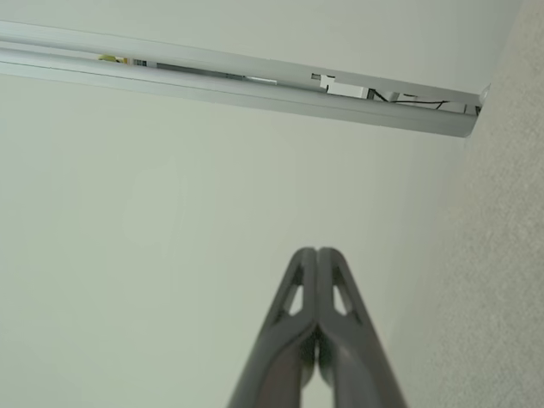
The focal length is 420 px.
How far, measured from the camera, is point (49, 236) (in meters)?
0.823

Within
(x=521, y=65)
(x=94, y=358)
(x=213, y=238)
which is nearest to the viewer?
(x=521, y=65)

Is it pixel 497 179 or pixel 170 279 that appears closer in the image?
pixel 497 179

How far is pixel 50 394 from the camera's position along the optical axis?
1.046 metres

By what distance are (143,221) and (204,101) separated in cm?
25.1

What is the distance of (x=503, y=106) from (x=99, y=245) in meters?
0.731

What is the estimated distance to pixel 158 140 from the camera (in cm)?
71.6

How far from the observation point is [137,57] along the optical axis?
2.195 ft

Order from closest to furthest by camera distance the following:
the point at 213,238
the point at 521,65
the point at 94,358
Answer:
the point at 521,65, the point at 213,238, the point at 94,358

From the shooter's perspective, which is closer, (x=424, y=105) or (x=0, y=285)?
(x=424, y=105)

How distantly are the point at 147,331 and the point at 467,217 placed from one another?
0.777 m

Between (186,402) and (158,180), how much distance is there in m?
0.597

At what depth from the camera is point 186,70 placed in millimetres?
673

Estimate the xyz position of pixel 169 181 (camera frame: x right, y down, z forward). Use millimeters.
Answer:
(-172, -37, 749)

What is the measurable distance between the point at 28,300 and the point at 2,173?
0.284 meters

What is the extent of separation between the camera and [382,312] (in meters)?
0.850

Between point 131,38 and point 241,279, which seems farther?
point 241,279

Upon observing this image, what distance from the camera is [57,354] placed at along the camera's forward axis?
3.195 feet

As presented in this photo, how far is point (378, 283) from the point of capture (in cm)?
81.7

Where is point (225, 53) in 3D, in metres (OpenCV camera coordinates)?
(-0.066, -0.217, 0.643)

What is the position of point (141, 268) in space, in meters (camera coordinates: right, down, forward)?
(-0.250, 0.125, 0.839)

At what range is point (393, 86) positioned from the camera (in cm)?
63.9

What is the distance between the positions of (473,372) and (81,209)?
0.711m
